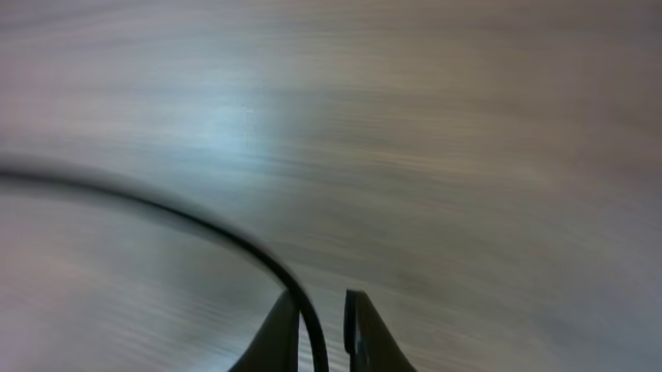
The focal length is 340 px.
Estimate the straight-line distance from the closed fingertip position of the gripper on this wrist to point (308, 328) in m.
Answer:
0.166

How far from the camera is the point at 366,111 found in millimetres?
254

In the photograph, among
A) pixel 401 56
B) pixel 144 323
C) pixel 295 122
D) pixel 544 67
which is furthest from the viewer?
pixel 144 323

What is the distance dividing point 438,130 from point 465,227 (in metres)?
0.069

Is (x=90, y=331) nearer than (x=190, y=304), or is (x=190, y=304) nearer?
(x=190, y=304)

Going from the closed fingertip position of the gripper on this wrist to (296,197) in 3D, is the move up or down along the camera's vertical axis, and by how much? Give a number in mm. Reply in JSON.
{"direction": "up", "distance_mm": 25}

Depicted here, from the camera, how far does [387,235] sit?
23.6cm

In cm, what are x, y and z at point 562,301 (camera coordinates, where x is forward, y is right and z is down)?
(19.9, 14.0, 6.9)

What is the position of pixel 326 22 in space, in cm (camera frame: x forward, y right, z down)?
(27.5, -0.1, -13.4)

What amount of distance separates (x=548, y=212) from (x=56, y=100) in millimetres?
483

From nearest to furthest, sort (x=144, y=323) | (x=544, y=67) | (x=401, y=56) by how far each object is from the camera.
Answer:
(x=544, y=67), (x=401, y=56), (x=144, y=323)

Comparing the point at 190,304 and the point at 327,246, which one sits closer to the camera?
the point at 327,246

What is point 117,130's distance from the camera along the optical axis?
33.4cm

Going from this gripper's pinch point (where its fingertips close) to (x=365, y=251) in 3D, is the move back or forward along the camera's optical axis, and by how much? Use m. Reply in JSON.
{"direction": "forward", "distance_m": 0.145}

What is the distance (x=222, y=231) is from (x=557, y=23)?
0.286 m

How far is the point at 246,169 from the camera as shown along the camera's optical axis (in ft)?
0.918

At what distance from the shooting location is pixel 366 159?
24.8 centimetres

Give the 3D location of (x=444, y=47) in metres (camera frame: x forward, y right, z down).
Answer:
(0.241, 0.084, -0.100)

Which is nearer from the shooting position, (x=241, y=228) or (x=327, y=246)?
(x=327, y=246)

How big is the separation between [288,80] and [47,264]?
311 mm

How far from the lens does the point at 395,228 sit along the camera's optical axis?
23.5 centimetres

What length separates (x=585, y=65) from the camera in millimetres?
211

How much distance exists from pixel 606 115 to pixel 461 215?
10.5cm

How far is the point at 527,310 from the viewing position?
20.4 cm

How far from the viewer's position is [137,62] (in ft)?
1.111

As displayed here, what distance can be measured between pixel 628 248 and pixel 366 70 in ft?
0.661

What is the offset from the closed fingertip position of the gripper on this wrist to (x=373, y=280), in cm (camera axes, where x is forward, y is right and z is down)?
(14.0, 3.3, 3.2)
